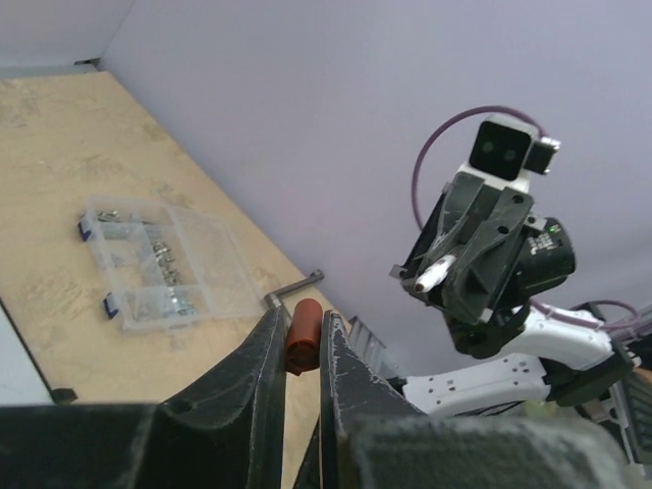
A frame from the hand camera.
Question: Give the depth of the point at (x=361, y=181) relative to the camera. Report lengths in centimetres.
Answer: 82.4

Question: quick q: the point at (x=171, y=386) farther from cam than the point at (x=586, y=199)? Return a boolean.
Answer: False

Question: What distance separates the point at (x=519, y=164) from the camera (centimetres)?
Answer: 34.2

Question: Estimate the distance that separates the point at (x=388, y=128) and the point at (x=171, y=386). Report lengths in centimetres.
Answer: 53.7

